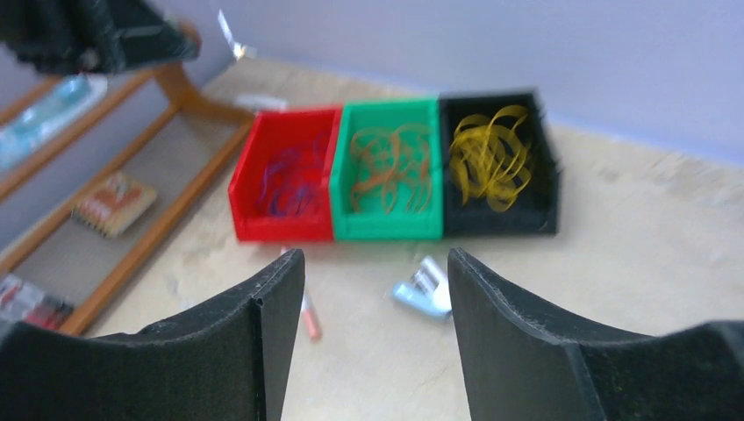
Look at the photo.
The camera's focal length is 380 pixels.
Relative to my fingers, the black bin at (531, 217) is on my right.
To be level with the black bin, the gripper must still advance 17 cm.
